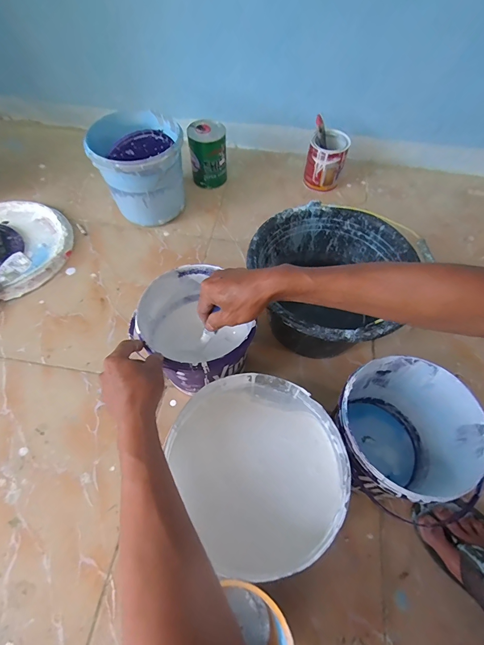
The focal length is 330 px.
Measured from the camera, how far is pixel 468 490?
41.4 cm

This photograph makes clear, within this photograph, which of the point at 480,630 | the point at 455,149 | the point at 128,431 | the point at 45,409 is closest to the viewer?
the point at 128,431

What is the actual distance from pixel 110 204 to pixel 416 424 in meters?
0.883

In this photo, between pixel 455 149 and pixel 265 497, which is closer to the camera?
pixel 265 497

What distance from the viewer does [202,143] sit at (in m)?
0.837

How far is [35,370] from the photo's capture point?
65.4 cm

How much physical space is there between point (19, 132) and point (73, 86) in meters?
0.222

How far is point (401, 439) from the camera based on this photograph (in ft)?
1.949

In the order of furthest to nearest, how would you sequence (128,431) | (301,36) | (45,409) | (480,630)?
(301,36)
(45,409)
(480,630)
(128,431)

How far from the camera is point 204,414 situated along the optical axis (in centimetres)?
51.5

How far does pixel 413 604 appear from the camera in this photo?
0.475 m

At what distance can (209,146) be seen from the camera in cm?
84.2

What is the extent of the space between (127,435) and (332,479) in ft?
1.029

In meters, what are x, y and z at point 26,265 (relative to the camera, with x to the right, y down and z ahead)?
(-0.486, -0.129, 0.744)

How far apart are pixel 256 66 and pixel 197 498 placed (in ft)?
3.359

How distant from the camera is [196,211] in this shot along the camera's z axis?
891 millimetres

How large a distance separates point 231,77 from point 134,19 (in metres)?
0.276

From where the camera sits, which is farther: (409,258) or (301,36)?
(301,36)

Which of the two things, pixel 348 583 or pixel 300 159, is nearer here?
pixel 348 583

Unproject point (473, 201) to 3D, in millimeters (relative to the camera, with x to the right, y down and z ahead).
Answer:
(661, -345, 940)

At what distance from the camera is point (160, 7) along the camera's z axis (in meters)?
0.821

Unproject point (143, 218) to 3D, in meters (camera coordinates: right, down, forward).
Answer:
(-0.244, -0.256, 0.812)

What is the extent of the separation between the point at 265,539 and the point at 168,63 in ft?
3.808
